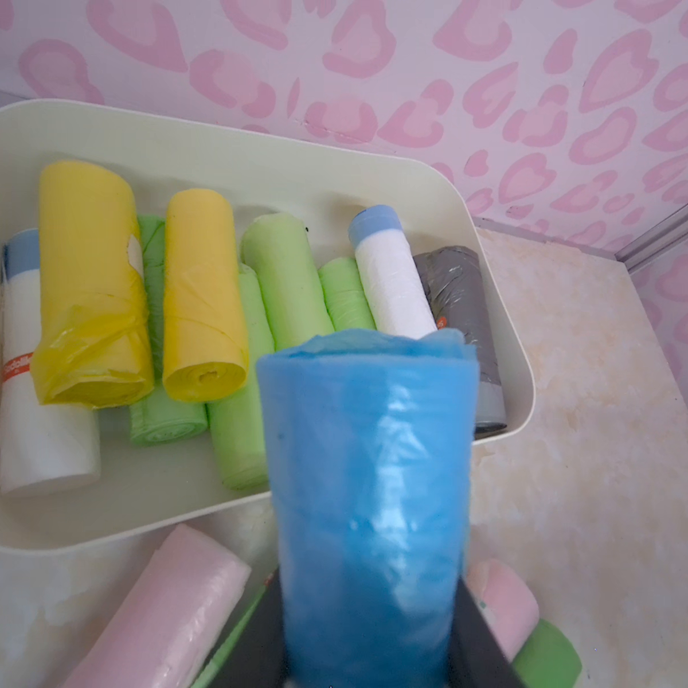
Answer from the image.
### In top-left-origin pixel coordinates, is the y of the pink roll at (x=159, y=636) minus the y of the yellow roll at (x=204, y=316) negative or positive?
Positive

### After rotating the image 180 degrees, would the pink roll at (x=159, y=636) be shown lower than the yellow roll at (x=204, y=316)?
No

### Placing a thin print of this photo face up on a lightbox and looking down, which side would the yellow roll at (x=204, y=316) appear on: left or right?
Left

